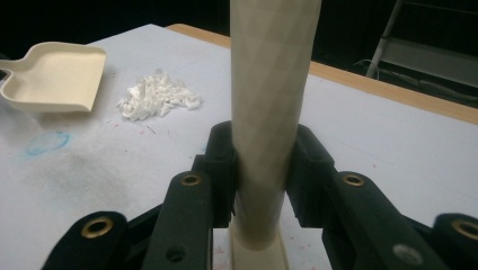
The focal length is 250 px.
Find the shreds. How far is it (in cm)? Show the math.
Location: (157, 96)
Edge pixels: (118, 102), (185, 86)
Size in pixels = sqrt((185 - 118)**2 + (102 - 86)**2) = 69 px
Physical size ~ 11.0 cm
Depth = focal length * physical size / size in pixels = 250 * 11.0 / 69 = 39.9 cm
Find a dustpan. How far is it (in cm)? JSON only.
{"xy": [55, 77], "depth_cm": 38.0}
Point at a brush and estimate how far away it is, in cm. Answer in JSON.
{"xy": [271, 101], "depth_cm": 7.1}
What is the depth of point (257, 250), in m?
0.136
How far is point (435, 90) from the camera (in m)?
1.633
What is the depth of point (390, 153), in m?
0.309
